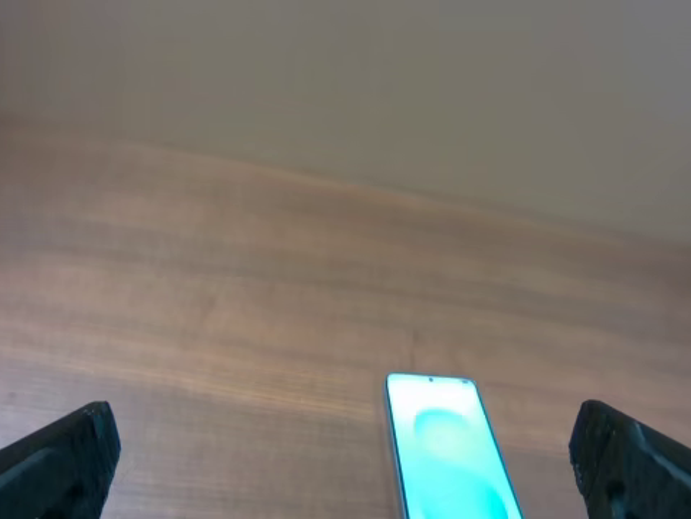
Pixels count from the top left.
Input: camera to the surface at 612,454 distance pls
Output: Roughly 0.081 metres.
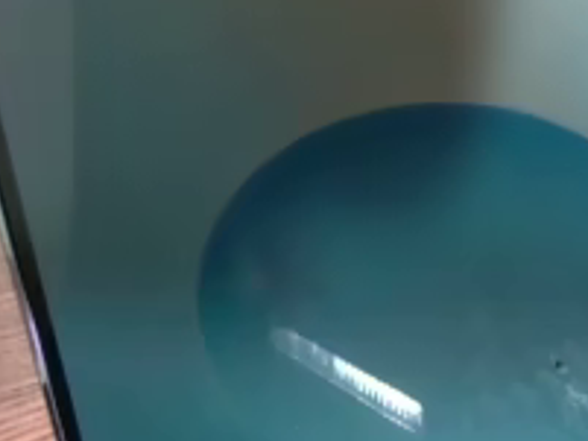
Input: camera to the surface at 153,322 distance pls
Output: Roughly 0.088 metres.
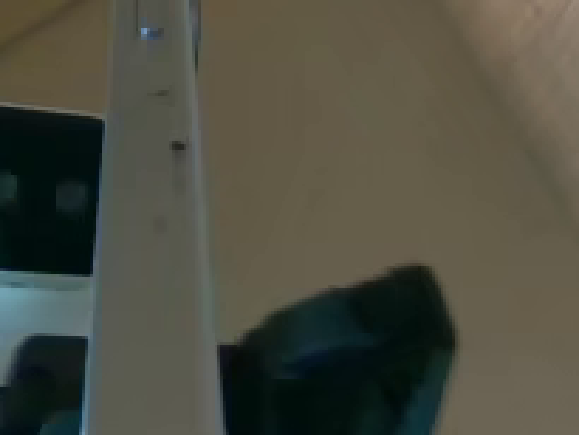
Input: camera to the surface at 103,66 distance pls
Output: Roughly 0.917 metres.
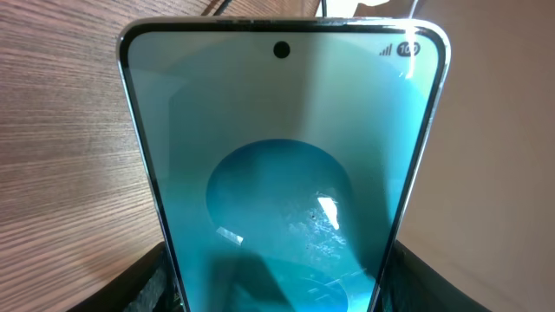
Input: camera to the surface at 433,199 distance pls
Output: Roughly 0.700 metres.
